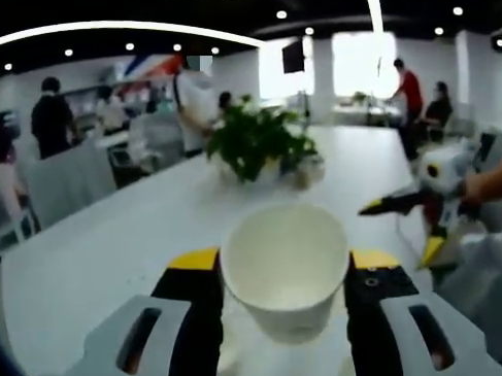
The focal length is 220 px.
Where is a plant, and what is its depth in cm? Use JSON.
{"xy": [254, 137], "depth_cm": 70.0}
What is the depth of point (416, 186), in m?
0.357
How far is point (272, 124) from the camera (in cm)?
74.5
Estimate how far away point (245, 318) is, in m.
0.308
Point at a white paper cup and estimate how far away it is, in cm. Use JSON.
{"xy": [283, 261], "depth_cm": 11.4}
